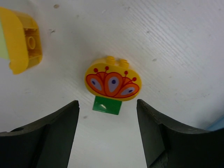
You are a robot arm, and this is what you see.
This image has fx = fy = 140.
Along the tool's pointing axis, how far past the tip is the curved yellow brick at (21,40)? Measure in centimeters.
3.6 cm
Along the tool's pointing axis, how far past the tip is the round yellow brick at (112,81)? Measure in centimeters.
1.7 cm
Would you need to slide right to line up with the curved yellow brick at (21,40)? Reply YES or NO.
NO
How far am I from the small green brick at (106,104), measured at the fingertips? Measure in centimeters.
1.1 cm
